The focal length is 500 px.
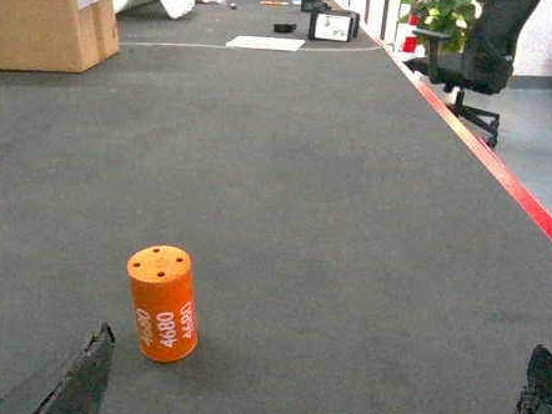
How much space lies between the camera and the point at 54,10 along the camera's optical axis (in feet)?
3.562

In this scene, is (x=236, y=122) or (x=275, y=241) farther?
(x=236, y=122)

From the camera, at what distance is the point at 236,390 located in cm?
36.0

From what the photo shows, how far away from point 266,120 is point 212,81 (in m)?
0.276

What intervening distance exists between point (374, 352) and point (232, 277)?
0.499 feet

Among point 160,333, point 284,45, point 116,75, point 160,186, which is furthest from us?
point 284,45

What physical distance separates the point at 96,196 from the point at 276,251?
252 millimetres

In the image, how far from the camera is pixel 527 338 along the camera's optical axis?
1.404 ft

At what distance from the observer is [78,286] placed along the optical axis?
45.8cm

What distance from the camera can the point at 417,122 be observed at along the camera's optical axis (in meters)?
0.934

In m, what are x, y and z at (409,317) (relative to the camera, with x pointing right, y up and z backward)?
(0.116, -0.098, -0.444)

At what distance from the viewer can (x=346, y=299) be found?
0.461 metres

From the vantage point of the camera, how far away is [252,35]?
1.627m

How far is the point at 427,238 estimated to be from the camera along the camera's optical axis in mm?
568

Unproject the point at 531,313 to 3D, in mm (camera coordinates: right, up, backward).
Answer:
(230, -97, -458)

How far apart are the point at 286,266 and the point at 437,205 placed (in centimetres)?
24.9

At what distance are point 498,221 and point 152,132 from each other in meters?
0.539

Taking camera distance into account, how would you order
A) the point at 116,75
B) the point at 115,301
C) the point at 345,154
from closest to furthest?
the point at 115,301, the point at 345,154, the point at 116,75

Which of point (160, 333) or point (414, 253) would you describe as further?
point (414, 253)

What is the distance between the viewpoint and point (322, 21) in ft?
5.147

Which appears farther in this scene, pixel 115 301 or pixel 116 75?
pixel 116 75

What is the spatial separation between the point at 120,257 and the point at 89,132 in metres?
0.395

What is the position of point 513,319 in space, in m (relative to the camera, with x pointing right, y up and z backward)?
(0.210, -0.101, -0.449)
